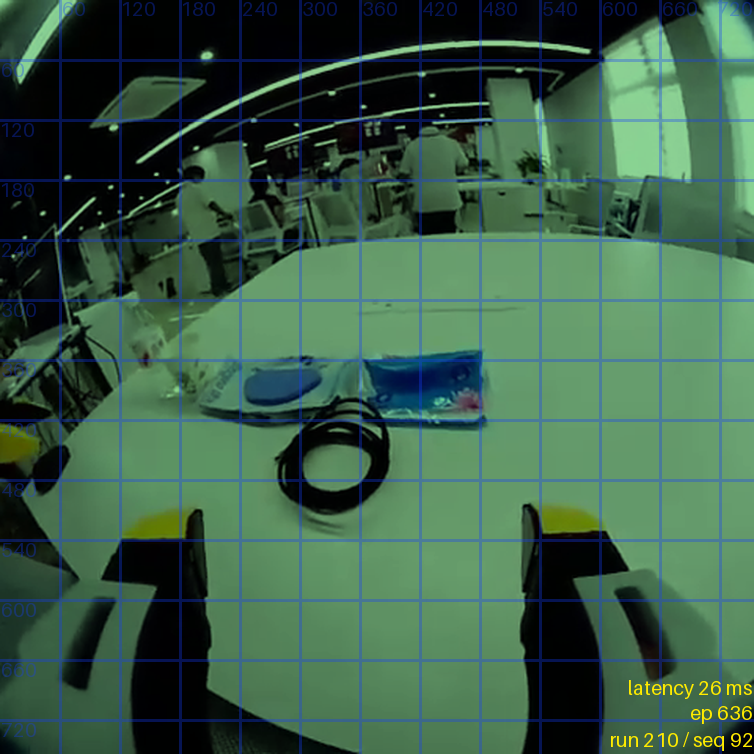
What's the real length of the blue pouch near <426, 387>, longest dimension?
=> 13 centimeters
